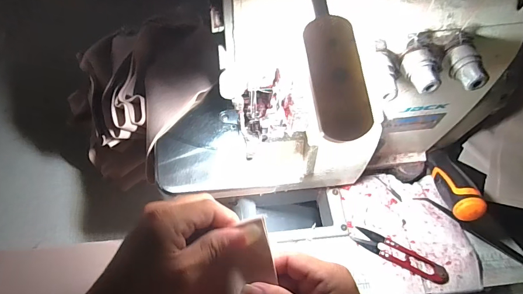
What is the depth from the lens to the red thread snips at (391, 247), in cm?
38.0
